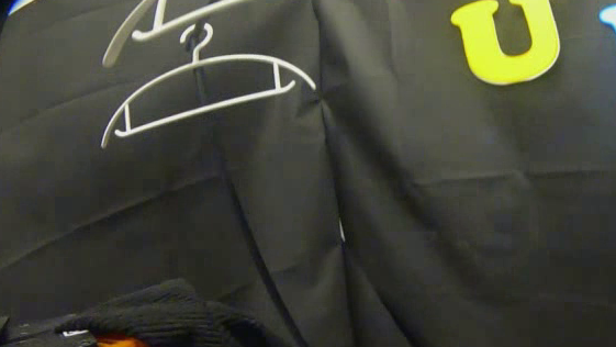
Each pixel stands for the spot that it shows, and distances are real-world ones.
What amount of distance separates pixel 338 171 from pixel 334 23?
628mm

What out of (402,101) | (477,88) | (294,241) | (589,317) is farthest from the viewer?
(294,241)

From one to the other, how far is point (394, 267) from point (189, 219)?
695 millimetres

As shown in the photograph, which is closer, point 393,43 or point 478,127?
point 478,127

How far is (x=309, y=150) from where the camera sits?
50.83 inches

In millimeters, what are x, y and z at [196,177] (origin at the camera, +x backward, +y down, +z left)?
(-1149, -4, 381)

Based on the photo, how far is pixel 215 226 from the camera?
1143 mm

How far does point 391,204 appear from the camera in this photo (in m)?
1.021

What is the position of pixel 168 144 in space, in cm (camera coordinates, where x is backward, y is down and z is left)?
(-112.6, -13.1, 48.1)

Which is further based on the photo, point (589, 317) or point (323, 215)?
point (323, 215)

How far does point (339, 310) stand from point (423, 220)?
526 millimetres

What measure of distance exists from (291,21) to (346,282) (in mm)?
1163

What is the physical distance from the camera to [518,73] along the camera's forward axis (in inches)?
27.73

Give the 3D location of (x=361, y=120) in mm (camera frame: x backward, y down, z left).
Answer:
(-1124, -195, -163)

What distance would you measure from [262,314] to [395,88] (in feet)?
2.962

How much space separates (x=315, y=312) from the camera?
3.788 feet

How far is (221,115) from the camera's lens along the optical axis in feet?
3.964

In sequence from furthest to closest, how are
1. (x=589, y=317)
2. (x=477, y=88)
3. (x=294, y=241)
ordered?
(x=294, y=241) → (x=477, y=88) → (x=589, y=317)

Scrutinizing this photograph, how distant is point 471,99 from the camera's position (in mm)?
815

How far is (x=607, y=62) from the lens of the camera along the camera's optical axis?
1.762 ft

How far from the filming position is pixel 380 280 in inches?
41.90

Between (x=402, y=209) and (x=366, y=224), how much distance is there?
0.521 ft

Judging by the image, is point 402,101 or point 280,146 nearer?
point 402,101
